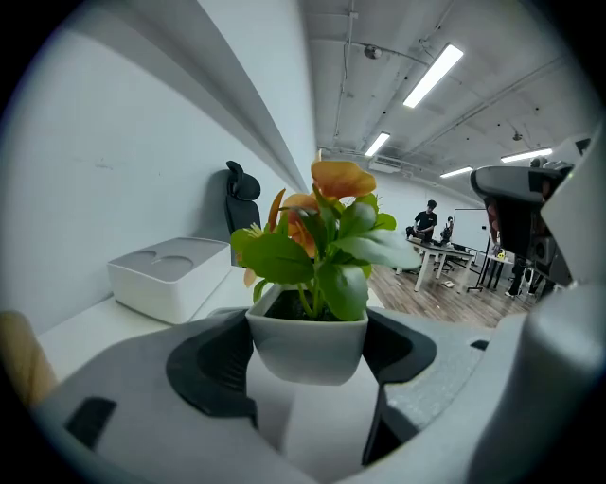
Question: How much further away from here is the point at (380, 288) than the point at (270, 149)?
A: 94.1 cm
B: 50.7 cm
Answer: A

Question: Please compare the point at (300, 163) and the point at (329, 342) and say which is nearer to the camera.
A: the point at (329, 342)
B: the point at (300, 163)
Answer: A

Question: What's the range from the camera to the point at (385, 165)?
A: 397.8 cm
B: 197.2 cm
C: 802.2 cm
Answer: A

